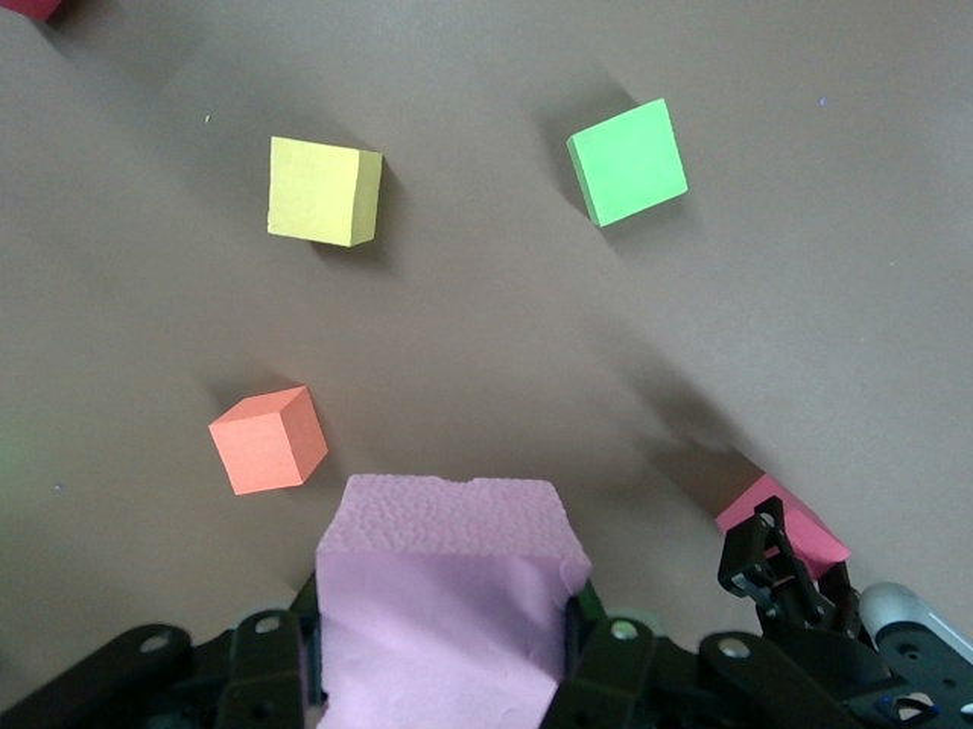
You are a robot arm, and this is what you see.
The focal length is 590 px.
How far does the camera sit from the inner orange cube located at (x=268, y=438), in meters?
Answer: 0.449 m
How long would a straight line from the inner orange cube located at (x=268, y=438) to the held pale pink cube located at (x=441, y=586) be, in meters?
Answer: 0.362 m
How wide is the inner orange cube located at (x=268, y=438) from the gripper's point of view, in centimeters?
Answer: 7.9 cm
